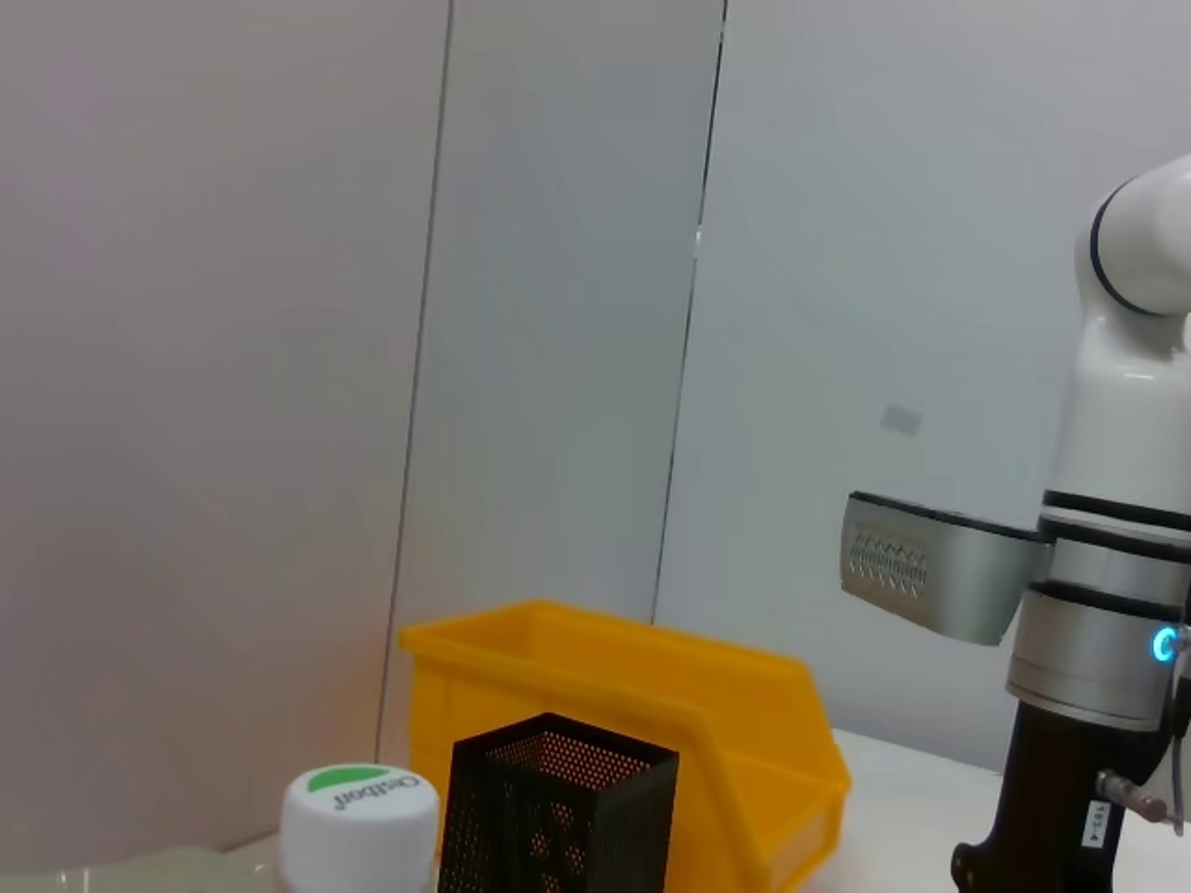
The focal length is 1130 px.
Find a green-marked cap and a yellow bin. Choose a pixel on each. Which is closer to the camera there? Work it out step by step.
Green-marked cap: at (361, 819), depth ≈ 22.5 cm
Yellow bin: at (633, 698), depth ≈ 54.2 cm
Compare the depths: 22.5 < 54.2
Closer: green-marked cap
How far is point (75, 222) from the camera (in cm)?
47.1
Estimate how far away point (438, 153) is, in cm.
67.2
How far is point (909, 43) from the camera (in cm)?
96.6
